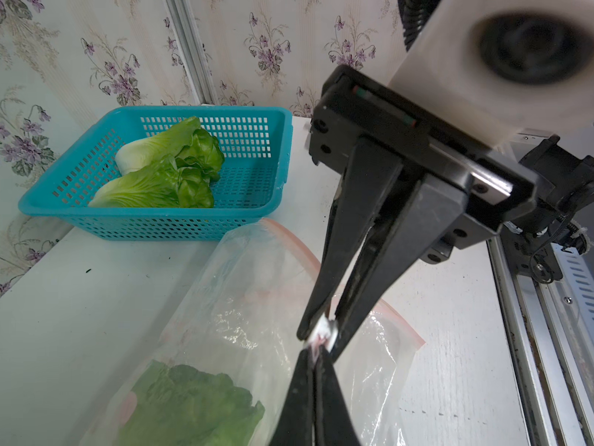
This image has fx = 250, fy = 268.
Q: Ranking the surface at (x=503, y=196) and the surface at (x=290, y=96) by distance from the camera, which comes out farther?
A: the surface at (x=290, y=96)
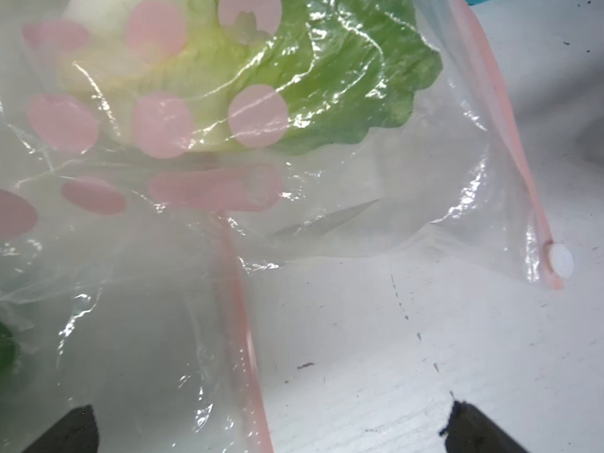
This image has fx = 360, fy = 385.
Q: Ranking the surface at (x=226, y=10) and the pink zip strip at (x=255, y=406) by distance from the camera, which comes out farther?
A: the pink zip strip at (x=255, y=406)
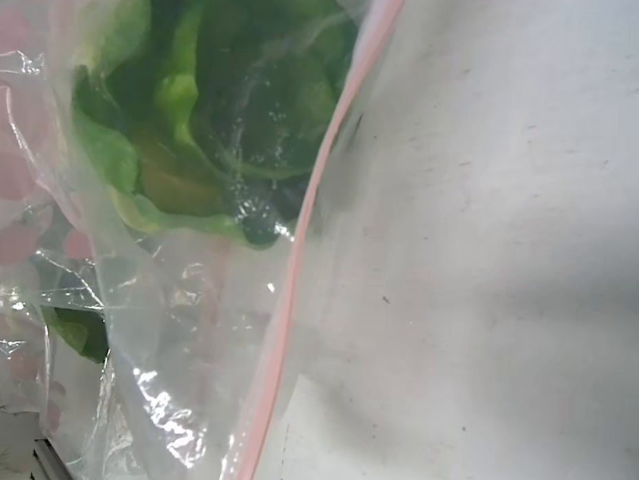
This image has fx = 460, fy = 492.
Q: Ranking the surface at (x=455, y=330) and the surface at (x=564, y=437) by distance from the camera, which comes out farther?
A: the surface at (x=455, y=330)
